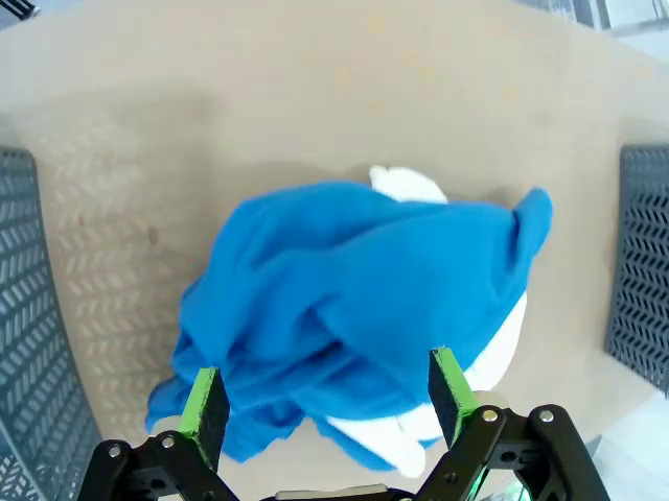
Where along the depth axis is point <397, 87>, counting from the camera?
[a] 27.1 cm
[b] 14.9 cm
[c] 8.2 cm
a
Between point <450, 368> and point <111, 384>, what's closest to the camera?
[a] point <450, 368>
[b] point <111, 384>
a
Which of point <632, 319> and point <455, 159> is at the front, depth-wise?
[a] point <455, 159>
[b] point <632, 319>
a
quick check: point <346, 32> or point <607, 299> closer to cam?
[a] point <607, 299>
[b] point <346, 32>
b
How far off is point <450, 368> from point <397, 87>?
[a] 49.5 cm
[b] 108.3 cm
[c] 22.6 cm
c
